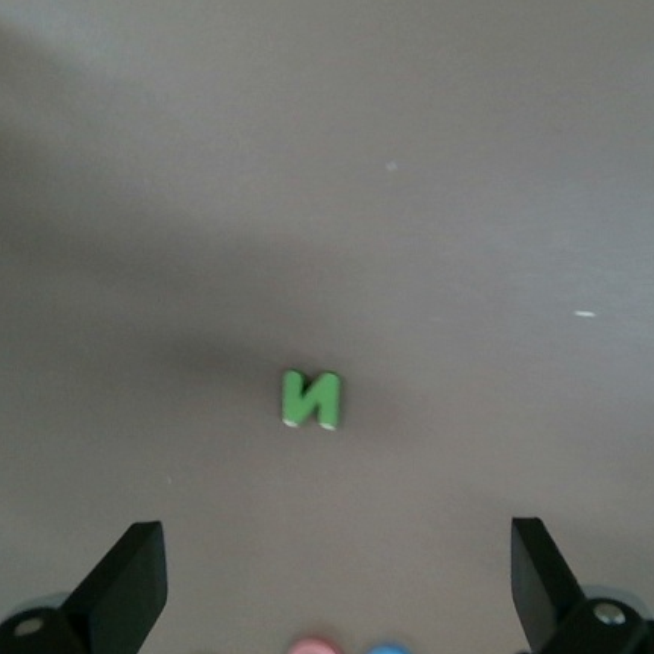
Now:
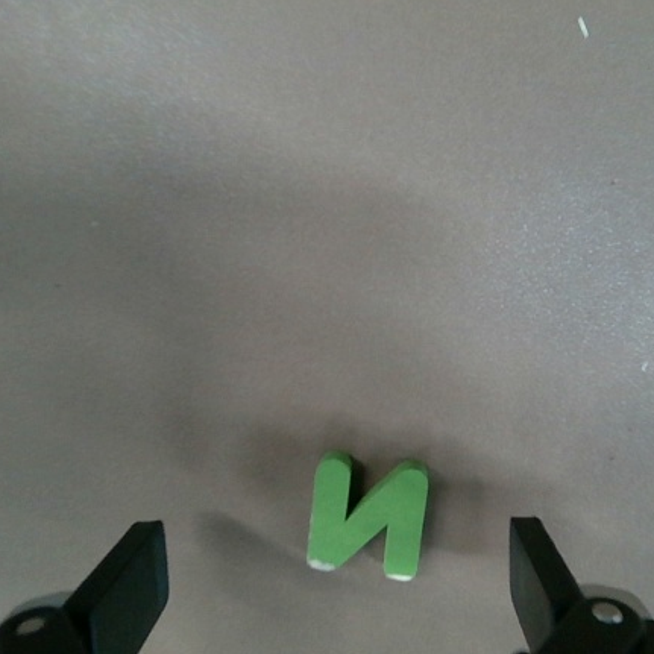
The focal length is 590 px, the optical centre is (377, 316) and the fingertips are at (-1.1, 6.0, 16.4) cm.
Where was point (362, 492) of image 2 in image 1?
[306, 386]
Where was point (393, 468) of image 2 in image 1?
[320, 374]
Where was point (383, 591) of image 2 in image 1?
[321, 435]
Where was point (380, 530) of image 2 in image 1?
[316, 404]
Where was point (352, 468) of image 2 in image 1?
[303, 376]
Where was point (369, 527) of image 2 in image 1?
[311, 403]
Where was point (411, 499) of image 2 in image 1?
[330, 390]
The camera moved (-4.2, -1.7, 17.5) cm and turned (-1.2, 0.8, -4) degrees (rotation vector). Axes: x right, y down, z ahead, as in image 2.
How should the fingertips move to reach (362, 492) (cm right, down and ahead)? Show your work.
Same point in image 1: (306, 386)
Lens distortion: small
With the camera's turn undone = (306, 386) rotated by (1.2, -0.8, 4) degrees = (294, 368)
Shift in y = 368 - 492 = -124 px
Pixels from centre = 368 - 316 = 52 px
Depth = (focal length * move down - pixels from centre * move ahead) / shift = (590 * (-1.7) - 52 * 17.5) / (-124) = (-1003 - 910) / (-124) = -1913 / (-124) = 15.4 cm
Right of the camera = (x - centre x) * depth / focal length = (362 - 377) * 15.4 / 590 = -0.4 cm
Down from the camera = (y - centre y) * depth / focal length = (492 - 316) * 15.4 / 590 = 4.6 cm
From the fingertips = (right, down, depth) - fingertips = (-0.4, 4.6, 15.4) - (-1.1, 6.0, 16.4) = (0.7, -1.4, -1.0) cm
Would the fingertips close on that exact spot? maybe
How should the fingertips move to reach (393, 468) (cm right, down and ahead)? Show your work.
Same point in image 1: (320, 374)
Lens distortion: small
With the camera's turn undone = (320, 374) rotated by (1.2, -0.8, 4) degrees = (308, 357)
Shift in y = 357 - 468 = -111 px
Pixels from centre = 357 - 316 = 41 px
Depth = (focal length * move down - pixels from centre * move ahead) / shift = (590 * (-1.7) - 41 * 17.5) / (-111) = (-1003 - 717.5) / (-111) = -1720.5 / (-111) = 15.5 cm
Right of the camera = (x - centre x) * depth / focal length = (393 - 377) * 15.5 / 590 = 0.4 cm
Down from the camera = (y - centre y) * depth / focal length = (468 - 316) * 15.5 / 590 = 4.0 cm
From the fingertips = (right, down, depth) - fingertips = (0.4, 4.0, 15.5) - (-1.1, 6.0, 16.4) = (1.5, -2.0, -0.9) cm
Would the fingertips close on that exact spot? no
